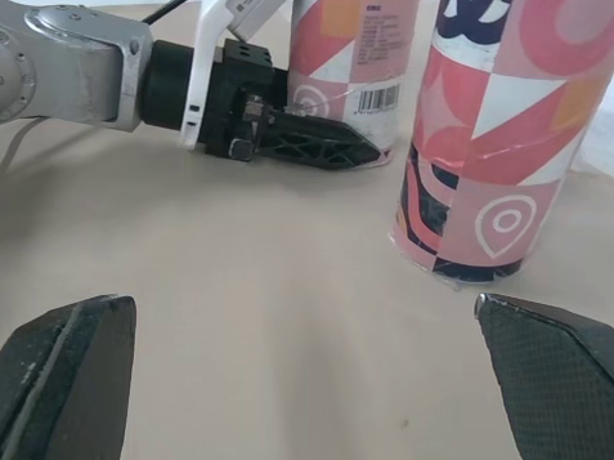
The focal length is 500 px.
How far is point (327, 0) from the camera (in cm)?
23.7
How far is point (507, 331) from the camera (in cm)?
9.1
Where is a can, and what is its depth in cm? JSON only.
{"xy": [534, 26], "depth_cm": 15.9}
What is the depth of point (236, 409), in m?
0.172
